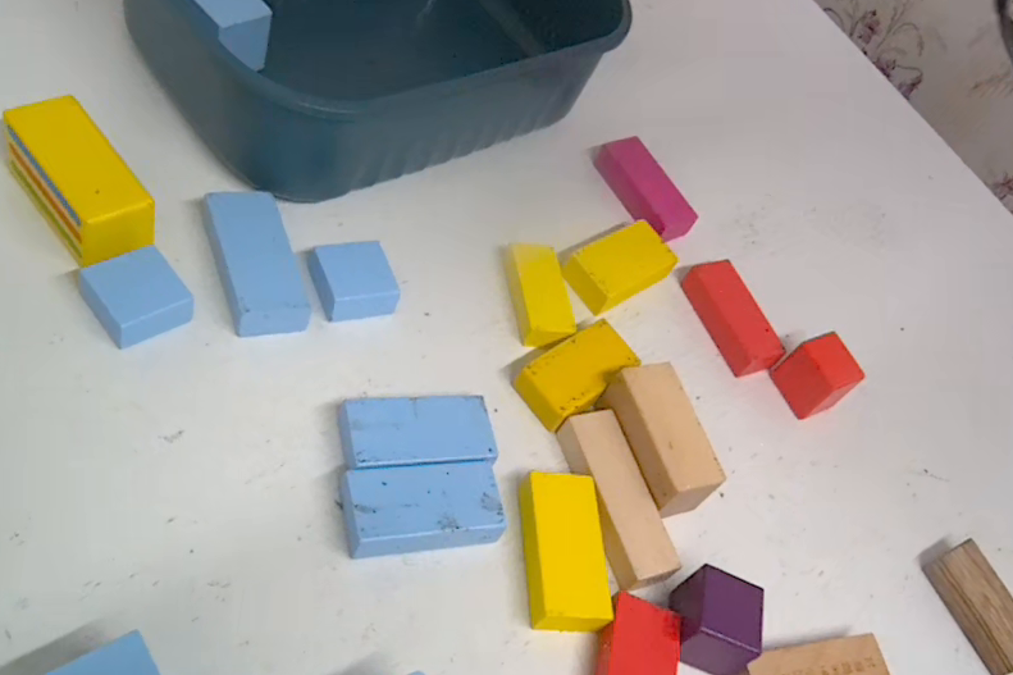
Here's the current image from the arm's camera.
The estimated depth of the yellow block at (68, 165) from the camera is 12.8 in.
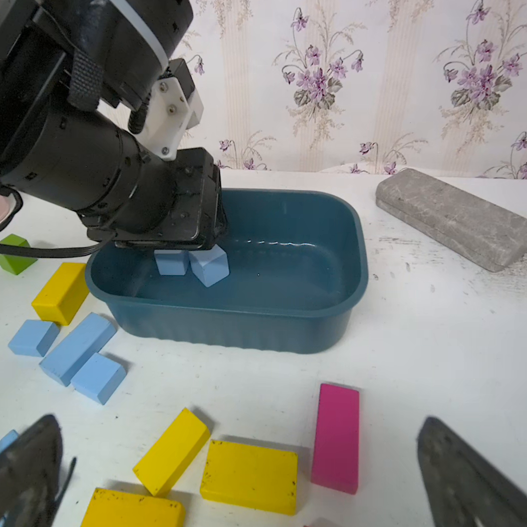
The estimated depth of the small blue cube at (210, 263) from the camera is 13.9 in.
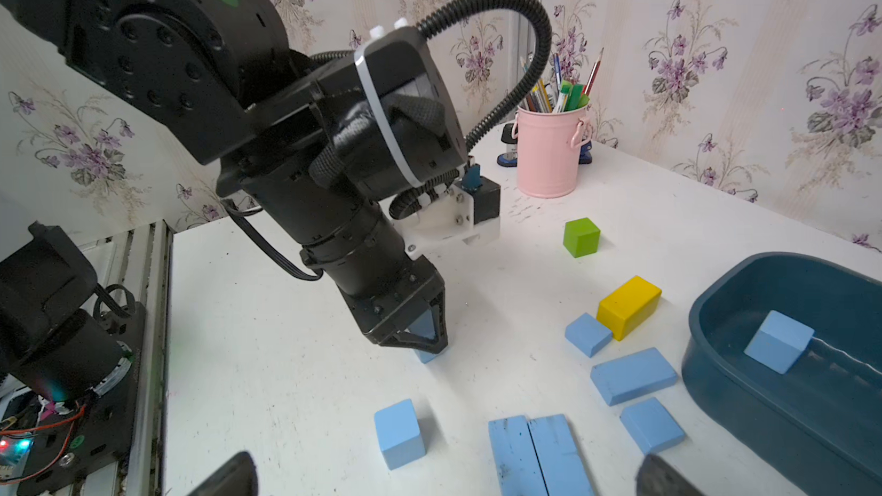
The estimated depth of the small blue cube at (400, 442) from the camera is 10.1 in.
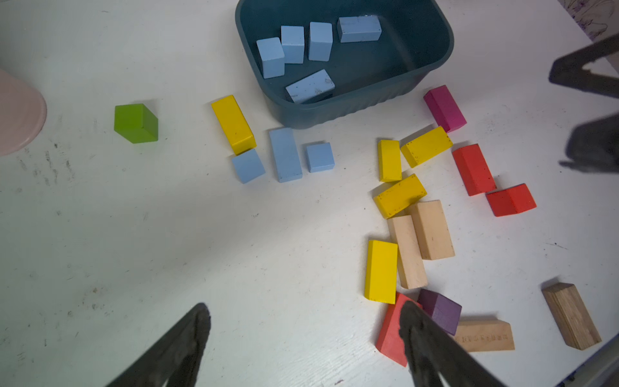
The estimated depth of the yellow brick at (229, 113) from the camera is 10.0 in.
